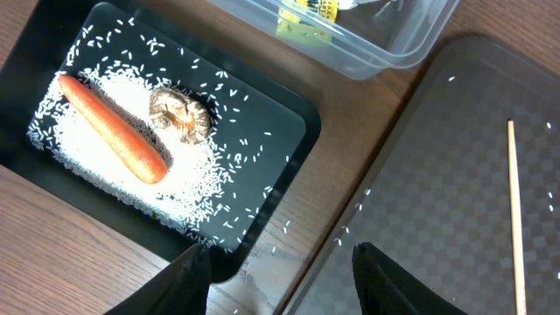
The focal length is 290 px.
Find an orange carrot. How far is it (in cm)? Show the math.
Position in the image: (136, 153)
Edges: (63, 75), (160, 179)
Apparent size = √((160 − 63)² + (179 − 75)²) = 142 px
Real size ≈ 13.8 cm
Depth = focal length × real size ÷ apparent size = 290 × 13.8 ÷ 142 = 28.2 cm
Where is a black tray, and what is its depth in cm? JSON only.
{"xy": [47, 38], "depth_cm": 26.7}
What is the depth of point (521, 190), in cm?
28.7
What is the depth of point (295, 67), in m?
0.287
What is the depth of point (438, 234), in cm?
28.9
